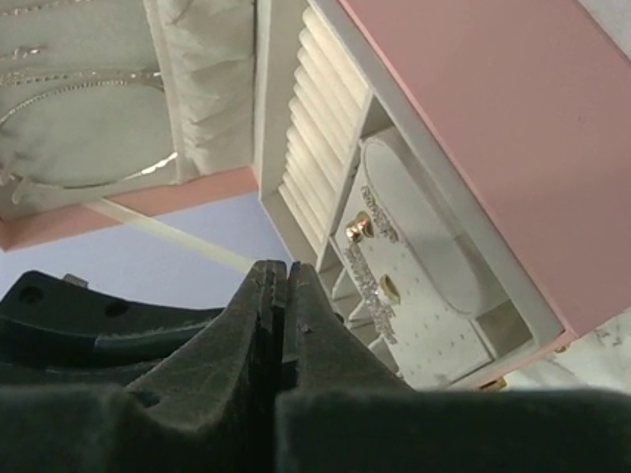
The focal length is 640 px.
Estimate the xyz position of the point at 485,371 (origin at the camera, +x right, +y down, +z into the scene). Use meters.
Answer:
(0.061, 0.048, 0.233)

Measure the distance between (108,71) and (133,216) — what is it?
0.133 metres

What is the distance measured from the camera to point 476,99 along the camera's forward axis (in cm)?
20.0

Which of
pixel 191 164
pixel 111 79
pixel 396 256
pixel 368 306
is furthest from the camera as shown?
pixel 191 164

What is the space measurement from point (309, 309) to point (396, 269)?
0.177 metres

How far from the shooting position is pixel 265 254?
836mm

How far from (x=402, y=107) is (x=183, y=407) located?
0.486 feet

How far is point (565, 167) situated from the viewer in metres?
0.194

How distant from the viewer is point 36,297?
21.4 centimetres

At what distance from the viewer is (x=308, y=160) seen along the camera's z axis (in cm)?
35.4

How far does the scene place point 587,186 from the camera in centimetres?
19.3

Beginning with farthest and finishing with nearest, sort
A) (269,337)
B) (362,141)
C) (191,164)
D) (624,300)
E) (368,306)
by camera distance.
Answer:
(191,164) > (368,306) > (362,141) > (624,300) > (269,337)

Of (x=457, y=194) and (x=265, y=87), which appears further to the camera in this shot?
(x=265, y=87)

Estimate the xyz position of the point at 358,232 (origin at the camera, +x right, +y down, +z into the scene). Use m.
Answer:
(0.020, -0.002, 0.305)

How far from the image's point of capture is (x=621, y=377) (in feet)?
0.990

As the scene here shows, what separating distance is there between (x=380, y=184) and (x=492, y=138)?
0.165ft

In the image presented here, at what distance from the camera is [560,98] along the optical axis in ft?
0.669

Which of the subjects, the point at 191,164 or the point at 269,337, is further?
the point at 191,164

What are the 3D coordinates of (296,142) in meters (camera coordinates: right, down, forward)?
(-0.011, -0.053, 0.358)

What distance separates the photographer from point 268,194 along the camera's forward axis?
42.9 cm

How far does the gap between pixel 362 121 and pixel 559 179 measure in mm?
79

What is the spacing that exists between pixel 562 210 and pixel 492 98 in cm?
4.2
